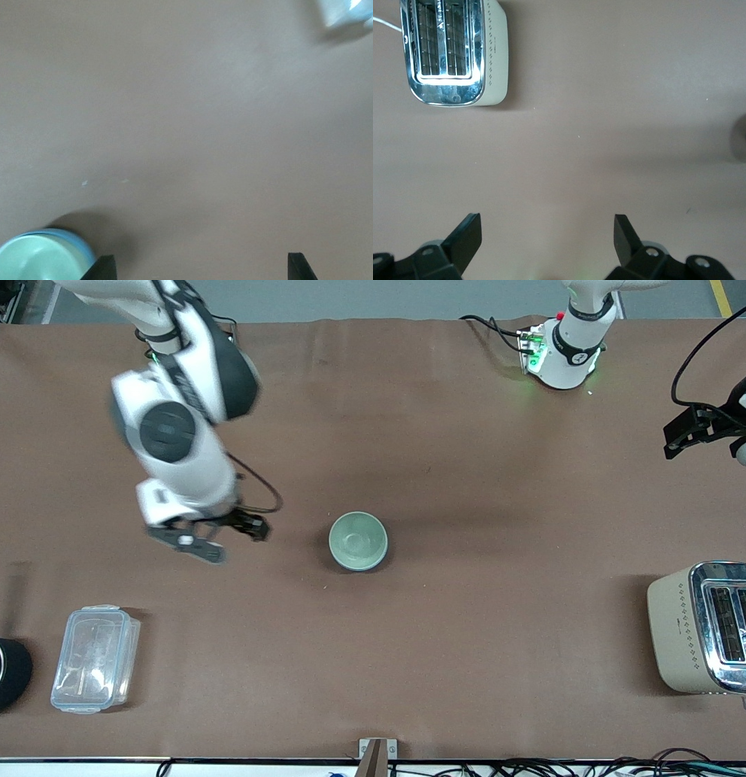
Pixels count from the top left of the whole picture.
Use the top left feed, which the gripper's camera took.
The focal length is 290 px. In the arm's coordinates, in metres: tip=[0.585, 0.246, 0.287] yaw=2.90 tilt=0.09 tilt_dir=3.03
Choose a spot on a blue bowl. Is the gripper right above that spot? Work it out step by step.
Blue bowl: at (74, 239)
Spot straight below the gripper: (197, 173)
Offset right in the image ~ -0.174 m
Offset up in the image ~ -0.083 m
Image right, in the arm's axes = (cos(yaw), sin(yaw)) = (cos(2.90), sin(2.90)) = (-0.971, 0.239)
Image up, in the arm's axes = (-sin(yaw), cos(yaw)) = (-0.239, -0.971)
Move = offset right * image right + offset up * image up = -0.174 * (-0.971, 0.239) + (-0.083) * (-0.239, -0.971) = (0.189, 0.039) m
New position = tip + move = (0.585, 0.246) + (0.189, 0.039) = (0.774, 0.285) m
Length of the move = sqrt(0.189**2 + 0.039**2) = 0.193 m
Lined up (within 0.02 m)? 0.193 >= 0.02, so no
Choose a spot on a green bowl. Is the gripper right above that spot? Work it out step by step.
Green bowl: at (29, 271)
Spot straight below the gripper: (197, 173)
Offset right in the image ~ -0.233 m
Offset up in the image ~ -0.123 m
Image right, in the arm's axes = (cos(yaw), sin(yaw)) = (cos(2.90), sin(2.90)) = (-0.971, 0.239)
Image up, in the arm's axes = (-sin(yaw), cos(yaw)) = (-0.239, -0.971)
Move = offset right * image right + offset up * image up = -0.233 * (-0.971, 0.239) + (-0.123) * (-0.239, -0.971) = (0.256, 0.064) m
New position = tip + move = (0.585, 0.246) + (0.256, 0.064) = (0.841, 0.310) m
Length of the move = sqrt(0.256**2 + 0.064**2) = 0.264 m
Lined up (within 0.02 m)? 0.264 >= 0.02, so no
